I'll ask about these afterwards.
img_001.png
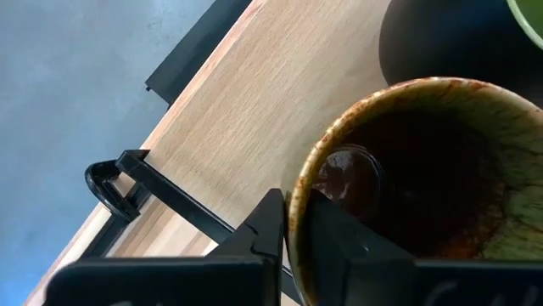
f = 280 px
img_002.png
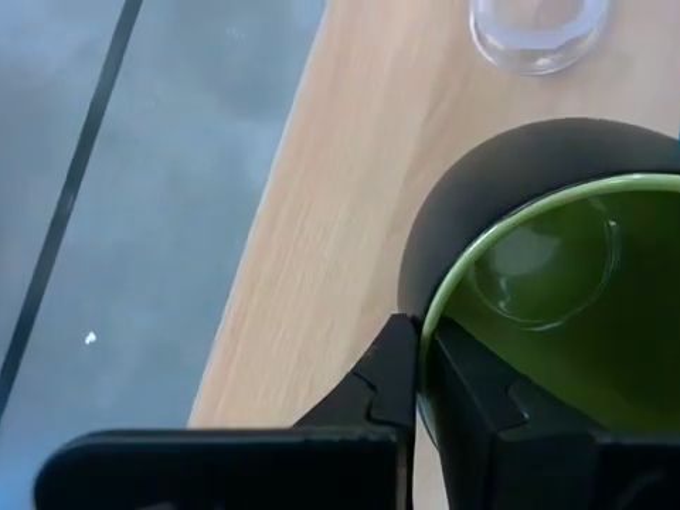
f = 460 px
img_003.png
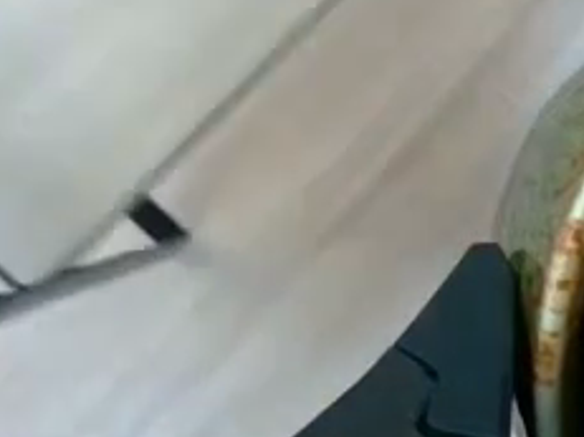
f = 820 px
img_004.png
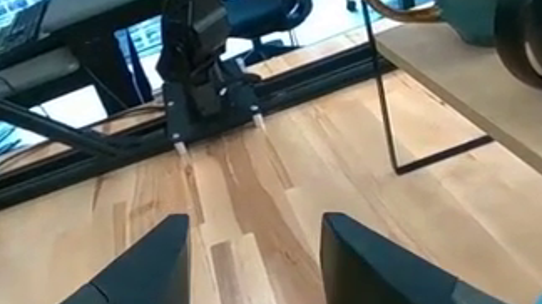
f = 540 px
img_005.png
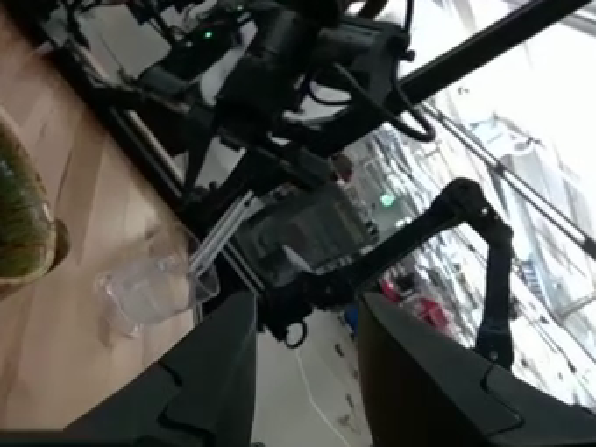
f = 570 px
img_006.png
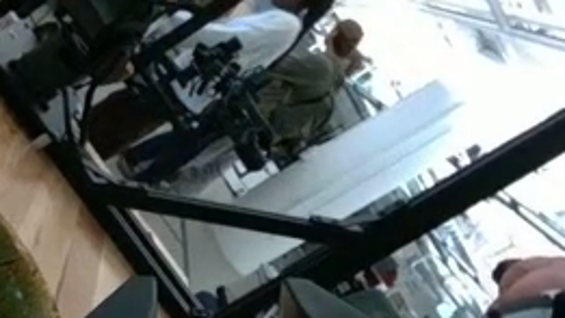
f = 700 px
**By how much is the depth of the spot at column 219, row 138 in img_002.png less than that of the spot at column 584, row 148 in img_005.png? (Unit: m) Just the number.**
2.972

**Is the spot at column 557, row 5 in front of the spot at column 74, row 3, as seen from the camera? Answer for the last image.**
no

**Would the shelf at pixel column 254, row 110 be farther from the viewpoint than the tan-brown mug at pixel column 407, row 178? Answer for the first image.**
yes

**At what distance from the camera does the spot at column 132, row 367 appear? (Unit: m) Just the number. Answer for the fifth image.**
0.473

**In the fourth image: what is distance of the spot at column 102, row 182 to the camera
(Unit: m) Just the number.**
0.701

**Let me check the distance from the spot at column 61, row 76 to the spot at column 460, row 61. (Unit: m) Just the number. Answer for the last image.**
4.766

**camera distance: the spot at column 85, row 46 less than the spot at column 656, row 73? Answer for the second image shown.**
no

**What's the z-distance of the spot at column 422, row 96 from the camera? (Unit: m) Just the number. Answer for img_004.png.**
0.673

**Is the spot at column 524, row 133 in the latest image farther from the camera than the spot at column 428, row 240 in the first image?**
yes

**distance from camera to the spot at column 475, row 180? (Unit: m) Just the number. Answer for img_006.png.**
0.823

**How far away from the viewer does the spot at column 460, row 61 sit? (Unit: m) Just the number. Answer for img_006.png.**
5.265

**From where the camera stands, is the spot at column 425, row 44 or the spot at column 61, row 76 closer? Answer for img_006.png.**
spot at column 61, row 76

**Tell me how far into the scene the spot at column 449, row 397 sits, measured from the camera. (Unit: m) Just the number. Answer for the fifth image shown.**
0.068

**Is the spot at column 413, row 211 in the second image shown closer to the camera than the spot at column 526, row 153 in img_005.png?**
yes

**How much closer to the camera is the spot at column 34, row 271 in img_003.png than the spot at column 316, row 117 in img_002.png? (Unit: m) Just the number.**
0.038

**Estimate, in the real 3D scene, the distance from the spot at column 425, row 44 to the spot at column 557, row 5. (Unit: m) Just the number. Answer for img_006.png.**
0.888

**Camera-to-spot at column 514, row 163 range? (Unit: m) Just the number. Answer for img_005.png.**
4.944

